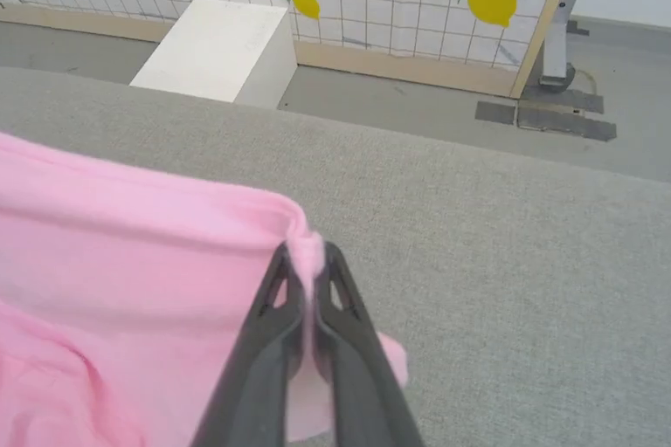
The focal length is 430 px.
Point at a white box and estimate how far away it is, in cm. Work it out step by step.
Pixel: (219, 47)
Edge pixels: (163, 39), (296, 61)
Size in pixels = sqrt((296 - 163)^2 + (61 - 39)^2) = 135 px
Actual size: about 27.4 cm
Depth = focal length * actual size / size in pixels = 430 * 27.4 / 135 = 87.3 cm
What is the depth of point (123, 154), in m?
0.404
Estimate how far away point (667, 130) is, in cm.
74.6
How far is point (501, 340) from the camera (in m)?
0.272
